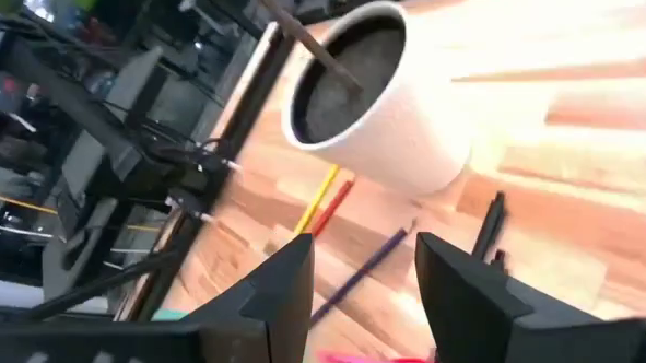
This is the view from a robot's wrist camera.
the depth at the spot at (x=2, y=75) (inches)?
22.6 in
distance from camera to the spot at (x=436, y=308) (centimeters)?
8.8 cm
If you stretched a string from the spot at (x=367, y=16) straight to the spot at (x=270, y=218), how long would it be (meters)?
0.315 m
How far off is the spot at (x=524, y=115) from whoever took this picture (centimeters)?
30.3 cm
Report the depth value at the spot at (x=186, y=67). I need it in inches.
142.5 in
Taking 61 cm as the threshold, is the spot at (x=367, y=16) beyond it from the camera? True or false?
false
